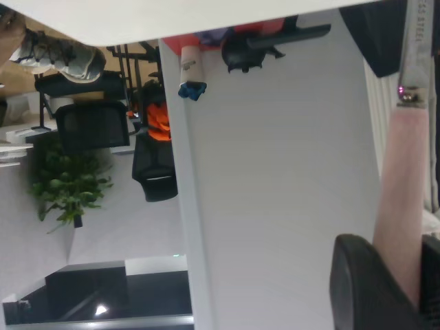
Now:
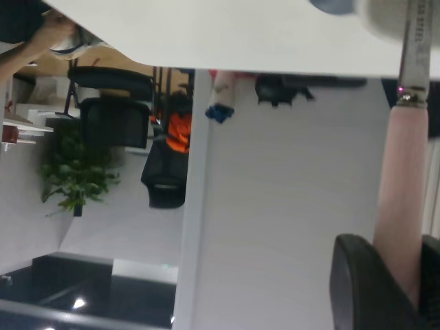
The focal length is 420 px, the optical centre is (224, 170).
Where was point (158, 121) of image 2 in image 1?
[136, 115]
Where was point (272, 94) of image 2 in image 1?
[240, 60]
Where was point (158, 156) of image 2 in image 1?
[144, 150]
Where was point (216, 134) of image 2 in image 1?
[194, 115]
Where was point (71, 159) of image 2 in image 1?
[60, 173]
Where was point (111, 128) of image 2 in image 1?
[91, 132]
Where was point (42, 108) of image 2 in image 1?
[19, 128]
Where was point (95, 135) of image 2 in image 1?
[76, 143]
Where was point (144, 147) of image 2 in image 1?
[128, 144]
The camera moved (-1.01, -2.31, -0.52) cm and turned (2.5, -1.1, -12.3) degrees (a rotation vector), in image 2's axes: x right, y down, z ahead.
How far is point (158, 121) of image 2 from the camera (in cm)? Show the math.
Match in image 1: (136, 115)
Lens distortion: small
Without the rotation = (136, 115) rotated by (-2.5, 1.1, 12.3) degrees = (156, 117)
Disparity in y = 117 - 121 = -4 px, too small to triangulate
Estimated depth ~ 277.2 cm
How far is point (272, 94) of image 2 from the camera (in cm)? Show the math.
Match in image 1: (240, 60)
Lens distortion: small
Without the rotation = (240, 60) rotated by (-2.5, 1.1, 12.3) degrees = (269, 86)
Disparity in y = 86 - 94 = -8 px, too small to triangulate
Estimated depth ~ 123.4 cm
